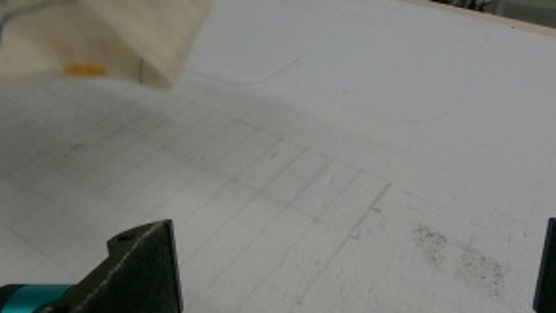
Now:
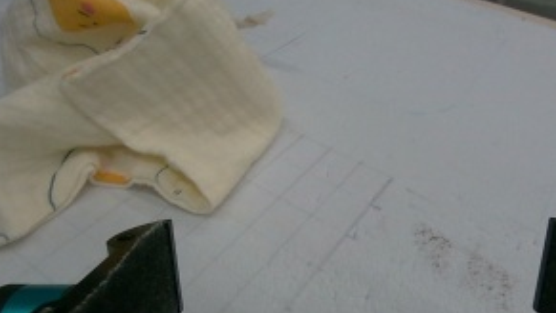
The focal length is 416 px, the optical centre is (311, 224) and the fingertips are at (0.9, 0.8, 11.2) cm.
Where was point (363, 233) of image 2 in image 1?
[365, 233]
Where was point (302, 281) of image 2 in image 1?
[311, 278]
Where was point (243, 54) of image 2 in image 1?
[248, 77]
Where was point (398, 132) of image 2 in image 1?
[395, 140]
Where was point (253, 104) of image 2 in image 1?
[259, 123]
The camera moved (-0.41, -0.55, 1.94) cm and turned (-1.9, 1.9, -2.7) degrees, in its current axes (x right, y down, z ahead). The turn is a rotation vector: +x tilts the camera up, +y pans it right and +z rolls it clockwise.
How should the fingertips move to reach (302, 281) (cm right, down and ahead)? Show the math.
In image 1: (311, 278)
Lens distortion: small
Corrected for the turn = (311, 278) rotated by (1.9, -1.9, 2.7) degrees = (295, 264)
Disparity in y = 264 - 281 = -17 px
Pixels from centre = 264 - 224 = 40 px
Depth = (focal length * move down - pixels from centre * move ahead) / disparity = (416 * (-0.55) - 40 * 1.94) / (-17) = (-228.8 - 77.6) / (-17) = -306.4 / (-17) = 18.0 cm
Right of the camera = (x - centre x) * depth / focal length = (302 - 311) * 18.0 / 416 = -0.4 cm
Down from the camera = (y - centre y) * depth / focal length = (281 - 224) * 18.0 / 416 = 2.5 cm
From the fingertips = (right, down, depth) - fingertips = (-0.4, 2.5, 18.0) - (0.9, 0.8, 11.2) = (-1.3, 1.7, 6.8) cm
If I closed now, would that point be between the fingertips? no
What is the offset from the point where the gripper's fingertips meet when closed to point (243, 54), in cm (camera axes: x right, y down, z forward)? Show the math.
In image 1: (248, 77)
Lens distortion: small
Corrected for the turn = (248, 77) rotated by (1.9, -1.9, 2.7) degrees = (240, 57)
Disparity in x = 240 - 243 = -3 px, too small to triangulate
Estimated depth: about 20.6 cm
Right of the camera = (x - centre x) * depth / focal length = (243 - 311) * 20.6 / 416 = -3.4 cm
Down from the camera = (y - centre y) * depth / focal length = (54 - 224) * 20.6 / 416 = -8.4 cm
From the fingertips = (right, down, depth) - fingertips = (-3.4, -8.4, 20.6) - (0.9, 0.8, 11.2) = (-4.3, -9.2, 9.4) cm
If I closed now, would that point be between the fingertips? no
